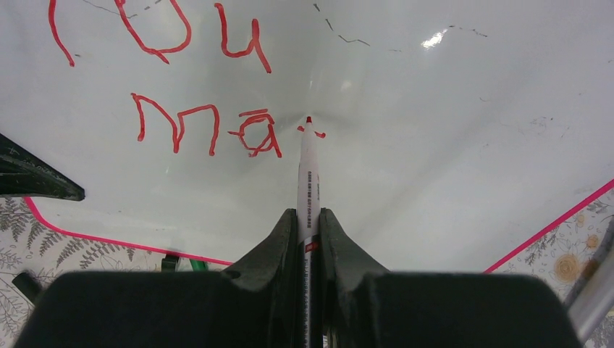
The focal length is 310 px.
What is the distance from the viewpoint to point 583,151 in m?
0.197

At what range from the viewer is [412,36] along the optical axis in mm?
151

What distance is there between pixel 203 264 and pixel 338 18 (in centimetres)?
27.5

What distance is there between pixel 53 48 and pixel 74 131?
58 millimetres

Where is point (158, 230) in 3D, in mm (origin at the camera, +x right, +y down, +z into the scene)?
(-136, 48, 280)

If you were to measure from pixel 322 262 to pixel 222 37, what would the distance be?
121mm

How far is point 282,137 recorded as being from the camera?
19.8cm

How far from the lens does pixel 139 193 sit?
24.5 centimetres

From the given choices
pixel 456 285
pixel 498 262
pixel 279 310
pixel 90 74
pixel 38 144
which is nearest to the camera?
pixel 456 285

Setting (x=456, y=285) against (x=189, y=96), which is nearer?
(x=456, y=285)

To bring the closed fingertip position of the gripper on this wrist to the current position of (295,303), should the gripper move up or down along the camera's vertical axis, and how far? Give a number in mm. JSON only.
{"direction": "down", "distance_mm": 22}

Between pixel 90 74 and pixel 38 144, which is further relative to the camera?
pixel 38 144

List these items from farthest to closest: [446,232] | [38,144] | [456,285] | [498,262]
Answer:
[498,262]
[446,232]
[38,144]
[456,285]

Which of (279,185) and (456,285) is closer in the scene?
(456,285)

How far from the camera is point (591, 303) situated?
1.332 feet

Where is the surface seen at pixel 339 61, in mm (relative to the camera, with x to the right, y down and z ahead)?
(15, -60, 161)

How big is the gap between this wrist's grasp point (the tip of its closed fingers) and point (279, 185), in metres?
0.085

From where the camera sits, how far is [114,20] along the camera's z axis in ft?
0.499

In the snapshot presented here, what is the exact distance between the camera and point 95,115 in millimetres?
193

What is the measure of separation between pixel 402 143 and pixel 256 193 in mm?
111

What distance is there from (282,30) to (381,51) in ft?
0.165

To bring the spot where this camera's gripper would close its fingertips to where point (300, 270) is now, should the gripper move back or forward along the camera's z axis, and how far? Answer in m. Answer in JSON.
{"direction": "back", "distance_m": 0.042}

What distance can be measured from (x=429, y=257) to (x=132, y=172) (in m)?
0.262

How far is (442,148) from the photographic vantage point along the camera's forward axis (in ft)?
0.652

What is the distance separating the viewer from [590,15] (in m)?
0.142

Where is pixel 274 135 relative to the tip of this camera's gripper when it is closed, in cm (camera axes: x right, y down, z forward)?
(-2.2, -4.5, 4.8)

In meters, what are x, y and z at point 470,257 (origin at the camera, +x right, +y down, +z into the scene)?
(0.149, 0.073, 0.288)
